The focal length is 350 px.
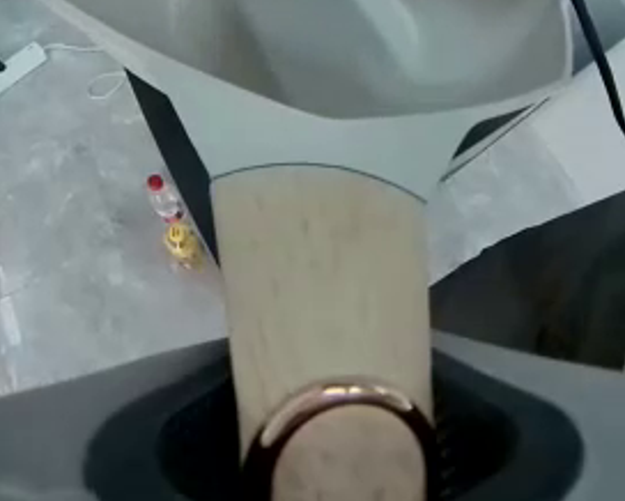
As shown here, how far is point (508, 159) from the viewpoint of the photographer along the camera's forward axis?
122.3cm

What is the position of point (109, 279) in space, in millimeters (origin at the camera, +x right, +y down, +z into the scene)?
(-506, 91, 823)

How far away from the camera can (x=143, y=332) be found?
0.82 meters

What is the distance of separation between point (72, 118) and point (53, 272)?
456mm

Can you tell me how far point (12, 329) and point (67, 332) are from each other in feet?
0.51

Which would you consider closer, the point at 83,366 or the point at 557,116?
the point at 83,366

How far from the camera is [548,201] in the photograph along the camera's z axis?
1225 millimetres

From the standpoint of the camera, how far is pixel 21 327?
2.449 ft

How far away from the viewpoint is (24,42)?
0.86m

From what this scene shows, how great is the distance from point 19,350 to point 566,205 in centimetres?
187.8

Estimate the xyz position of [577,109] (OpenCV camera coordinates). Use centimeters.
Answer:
(108.4, -51.1, 111.3)

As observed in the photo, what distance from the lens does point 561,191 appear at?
49.31 inches

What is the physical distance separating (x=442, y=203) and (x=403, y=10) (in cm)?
98.7

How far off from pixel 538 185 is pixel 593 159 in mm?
284

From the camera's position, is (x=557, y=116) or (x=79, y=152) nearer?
(x=79, y=152)

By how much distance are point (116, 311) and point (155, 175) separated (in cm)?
35.5

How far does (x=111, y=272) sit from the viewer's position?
827mm

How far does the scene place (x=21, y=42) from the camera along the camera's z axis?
85.7 cm

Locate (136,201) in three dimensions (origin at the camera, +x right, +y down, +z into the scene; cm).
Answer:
(-47.2, -11.6, 87.2)

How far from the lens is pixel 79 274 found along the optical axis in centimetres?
80.6
